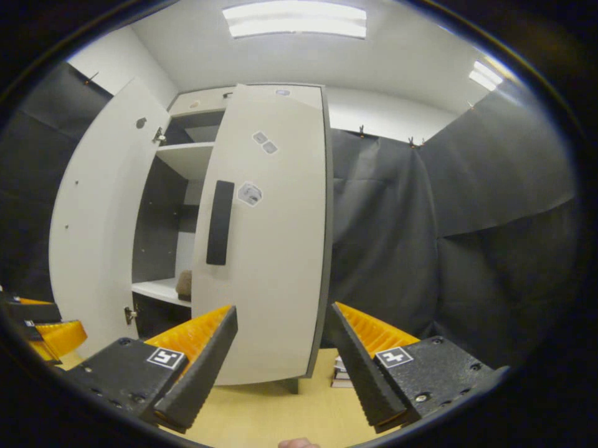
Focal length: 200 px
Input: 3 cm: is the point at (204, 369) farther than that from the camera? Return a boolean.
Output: true
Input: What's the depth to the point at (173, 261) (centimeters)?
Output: 60.0 cm
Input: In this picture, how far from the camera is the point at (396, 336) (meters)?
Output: 0.087 m
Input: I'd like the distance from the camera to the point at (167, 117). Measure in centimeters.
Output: 43.2 cm
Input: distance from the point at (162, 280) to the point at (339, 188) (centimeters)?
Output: 90.2 cm
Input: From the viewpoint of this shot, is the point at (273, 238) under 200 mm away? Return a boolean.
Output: false
